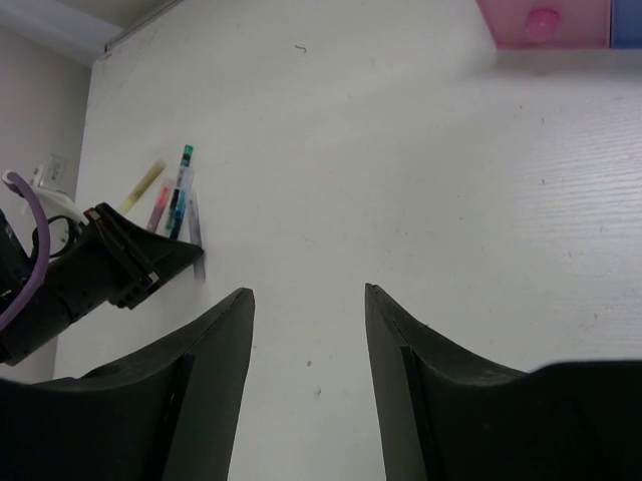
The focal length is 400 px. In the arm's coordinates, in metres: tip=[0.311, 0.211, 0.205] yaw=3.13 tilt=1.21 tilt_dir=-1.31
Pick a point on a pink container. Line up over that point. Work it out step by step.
Pink container: pixel (542, 25)
Where the gripper would land: (459, 317)
Gap right in the picture ≈ 0.084 m
Gap up in the picture ≈ 0.175 m
Picture right, in the arm's axes = (cos(yaw), sin(yaw)) = (cos(3.13), sin(3.13)) = (-1.000, 0.012)
Picture up, in the arm's axes = (-sin(yaw), cos(yaw)) = (-0.012, -1.000)
Move = gap right × picture right + gap up × picture up = 0.084 × (-1.000, 0.012) + 0.175 × (-0.012, -1.000) = (-0.086, -0.174) m
Target = tip + move = (0.311, 0.211) + (-0.086, -0.174) = (0.225, 0.037) m
Length of the move = √((-0.086)² + (-0.174)²) = 0.194 m
Lined up already (within 0.02 m)? 0.194 ≥ 0.02, so no
